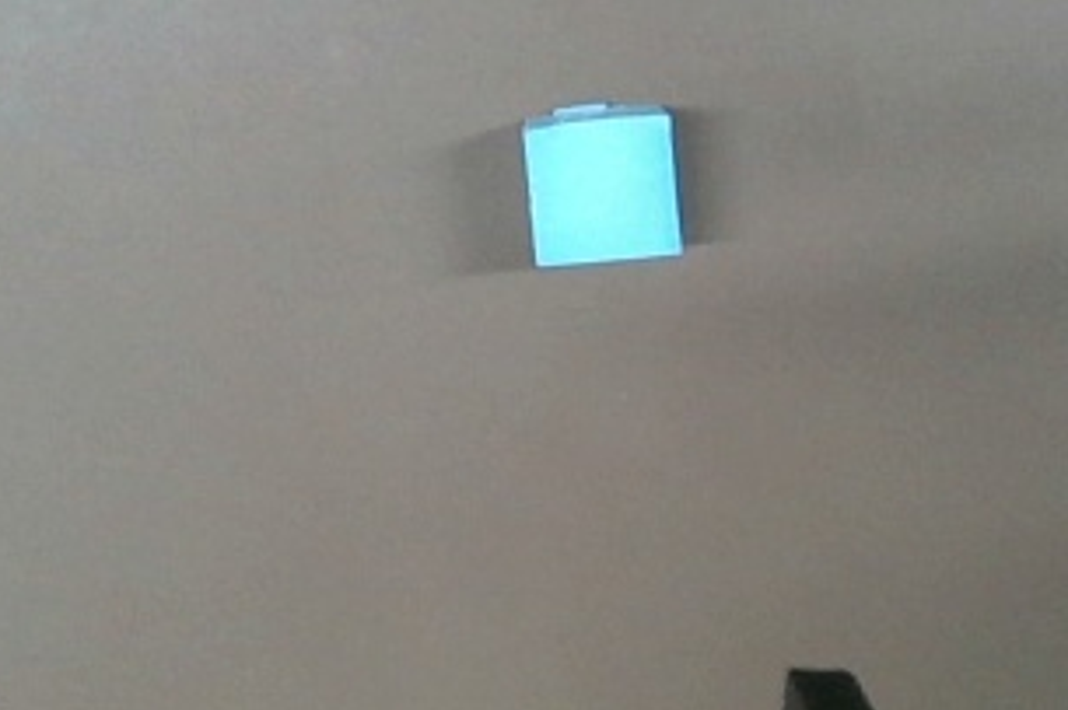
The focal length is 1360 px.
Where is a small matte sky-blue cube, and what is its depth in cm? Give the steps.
Position in the image: (604, 159)
Edge pixels: (596, 107), (607, 261)
Span in the image = sqrt((607 - 596)^2 + (261 - 107)^2) = 154 px
Physical span ≈ 6.4 cm
Distance = focal length * physical span / span in the image = 1360 * 6.4 / 154 = 56.5 cm
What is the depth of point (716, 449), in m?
0.646
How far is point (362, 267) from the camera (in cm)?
63.8
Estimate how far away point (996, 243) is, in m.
0.625
